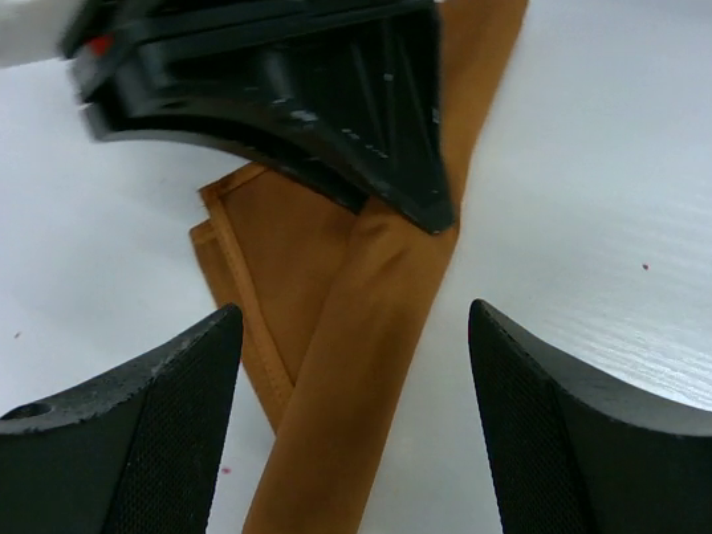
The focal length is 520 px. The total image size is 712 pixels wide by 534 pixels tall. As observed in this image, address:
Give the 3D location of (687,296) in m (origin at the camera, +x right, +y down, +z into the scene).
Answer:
(0.117, 0.010, 0.183)

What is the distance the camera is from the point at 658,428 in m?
0.066

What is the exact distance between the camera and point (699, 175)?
0.638 ft

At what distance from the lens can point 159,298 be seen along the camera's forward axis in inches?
9.62

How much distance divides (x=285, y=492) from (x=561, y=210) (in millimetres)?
148

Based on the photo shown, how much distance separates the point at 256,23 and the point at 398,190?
71mm

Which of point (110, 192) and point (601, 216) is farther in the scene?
point (110, 192)

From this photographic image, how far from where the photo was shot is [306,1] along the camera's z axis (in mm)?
137

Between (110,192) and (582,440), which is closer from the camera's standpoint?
(582,440)

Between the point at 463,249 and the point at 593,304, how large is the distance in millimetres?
53

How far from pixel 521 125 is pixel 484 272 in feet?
0.225

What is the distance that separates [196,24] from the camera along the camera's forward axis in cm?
11.8

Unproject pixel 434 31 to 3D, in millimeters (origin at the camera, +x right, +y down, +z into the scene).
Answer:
(25, -77, 166)

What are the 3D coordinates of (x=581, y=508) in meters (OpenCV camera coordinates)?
(0.033, 0.035, 0.077)

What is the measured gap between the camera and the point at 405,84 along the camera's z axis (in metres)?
0.167

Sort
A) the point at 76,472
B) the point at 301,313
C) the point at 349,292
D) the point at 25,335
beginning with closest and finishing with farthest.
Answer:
the point at 76,472 → the point at 349,292 → the point at 301,313 → the point at 25,335

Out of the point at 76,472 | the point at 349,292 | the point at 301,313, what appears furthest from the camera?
the point at 301,313

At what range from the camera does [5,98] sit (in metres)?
0.328

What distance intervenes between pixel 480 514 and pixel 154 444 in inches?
5.20

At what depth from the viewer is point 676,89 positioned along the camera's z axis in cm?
20.8

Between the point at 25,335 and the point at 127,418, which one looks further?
the point at 25,335

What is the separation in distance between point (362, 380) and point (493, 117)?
129mm

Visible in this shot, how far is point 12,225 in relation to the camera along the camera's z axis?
0.944 feet
